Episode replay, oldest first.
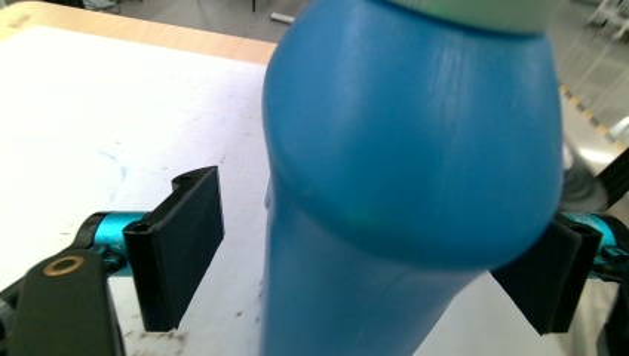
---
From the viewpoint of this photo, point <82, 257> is six centimetres away.
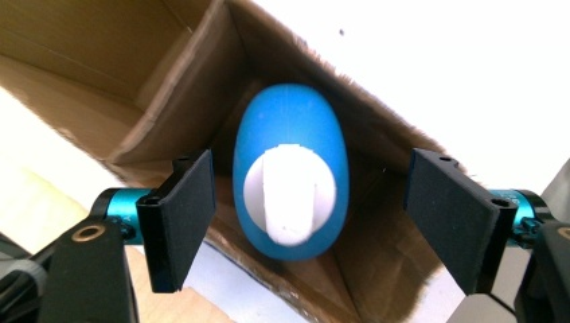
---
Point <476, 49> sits thirty centimetres from the camera.
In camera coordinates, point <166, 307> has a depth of thirty-one centimetres.
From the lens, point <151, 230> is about seven centimetres away.
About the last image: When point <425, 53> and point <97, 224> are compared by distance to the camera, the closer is point <97, 224>.
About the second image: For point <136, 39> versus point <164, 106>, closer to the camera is point <164, 106>.
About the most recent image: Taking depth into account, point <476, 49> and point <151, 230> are thirty-five centimetres apart.
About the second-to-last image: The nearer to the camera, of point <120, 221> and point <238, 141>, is point <120, 221>.
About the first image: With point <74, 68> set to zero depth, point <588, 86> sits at one hundred ninety centimetres.
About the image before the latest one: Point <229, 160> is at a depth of twenty-seven centimetres.
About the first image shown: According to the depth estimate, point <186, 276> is eight centimetres from the camera.
